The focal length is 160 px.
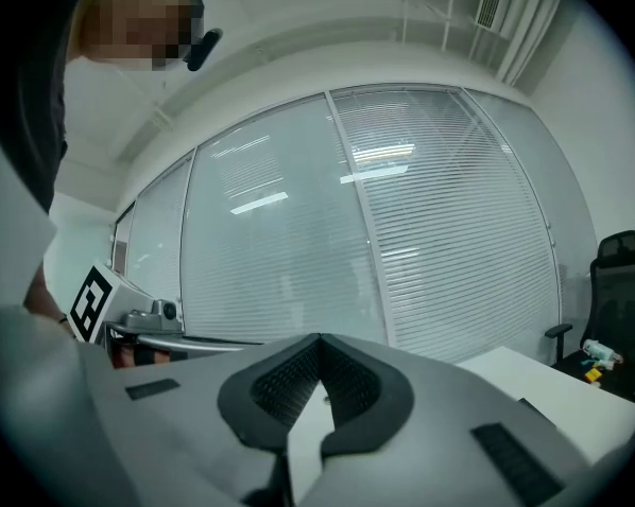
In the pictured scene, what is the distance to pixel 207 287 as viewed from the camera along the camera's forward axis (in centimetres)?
69.2

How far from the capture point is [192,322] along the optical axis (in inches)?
26.89

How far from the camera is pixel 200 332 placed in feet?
2.179

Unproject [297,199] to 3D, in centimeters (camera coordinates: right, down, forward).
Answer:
(-8.5, -22.9, 66.2)

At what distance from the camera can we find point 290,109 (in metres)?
0.788

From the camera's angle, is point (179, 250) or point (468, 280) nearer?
point (468, 280)

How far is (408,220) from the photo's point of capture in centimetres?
55.8

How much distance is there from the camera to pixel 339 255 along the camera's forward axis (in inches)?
23.31

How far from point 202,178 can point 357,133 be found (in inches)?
37.05

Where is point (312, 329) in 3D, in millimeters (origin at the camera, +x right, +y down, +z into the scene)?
(-19, 284, 569)

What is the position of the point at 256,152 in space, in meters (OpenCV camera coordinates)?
(-0.340, -0.555, 0.768)

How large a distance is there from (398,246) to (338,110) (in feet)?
2.660

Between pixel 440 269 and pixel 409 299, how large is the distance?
163 millimetres

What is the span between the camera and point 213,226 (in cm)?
74.0

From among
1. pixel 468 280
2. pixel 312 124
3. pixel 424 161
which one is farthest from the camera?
pixel 312 124

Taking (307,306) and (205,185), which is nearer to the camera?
(307,306)

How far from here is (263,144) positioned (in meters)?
0.767

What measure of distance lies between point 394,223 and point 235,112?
4.486 ft

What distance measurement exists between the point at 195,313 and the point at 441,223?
1192mm

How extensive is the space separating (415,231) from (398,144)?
0.435 metres

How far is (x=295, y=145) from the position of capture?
2.359ft

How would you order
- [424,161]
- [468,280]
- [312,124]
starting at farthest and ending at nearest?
[312,124] → [424,161] → [468,280]

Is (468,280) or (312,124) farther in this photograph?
(312,124)
